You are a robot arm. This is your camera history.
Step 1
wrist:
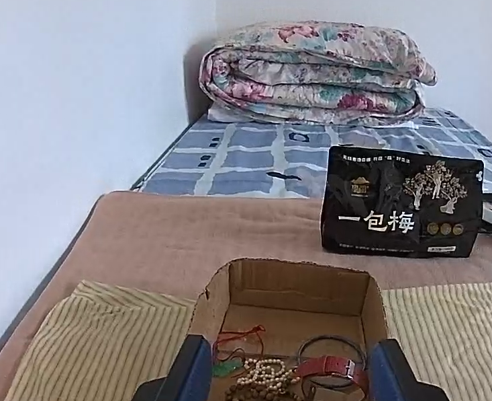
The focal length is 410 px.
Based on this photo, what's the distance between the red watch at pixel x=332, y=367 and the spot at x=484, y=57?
177.3 cm

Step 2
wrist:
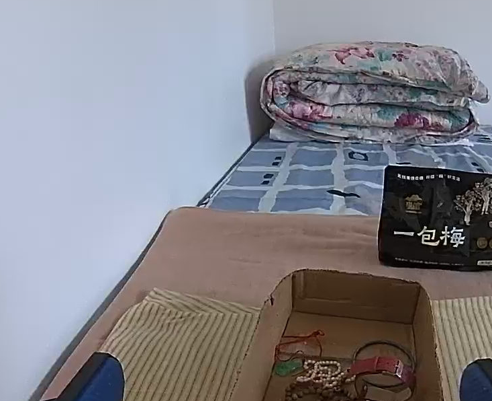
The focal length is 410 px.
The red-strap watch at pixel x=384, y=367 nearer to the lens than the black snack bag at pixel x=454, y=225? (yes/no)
yes

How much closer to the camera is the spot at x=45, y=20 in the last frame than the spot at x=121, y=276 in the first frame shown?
10.5 cm

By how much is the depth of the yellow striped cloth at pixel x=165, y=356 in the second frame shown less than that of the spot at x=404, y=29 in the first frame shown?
112.3 cm

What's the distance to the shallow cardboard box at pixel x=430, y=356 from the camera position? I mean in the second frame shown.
35.5 cm

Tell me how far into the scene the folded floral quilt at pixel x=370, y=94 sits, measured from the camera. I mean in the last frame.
126.1 cm

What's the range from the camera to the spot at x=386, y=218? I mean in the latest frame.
58.3 cm

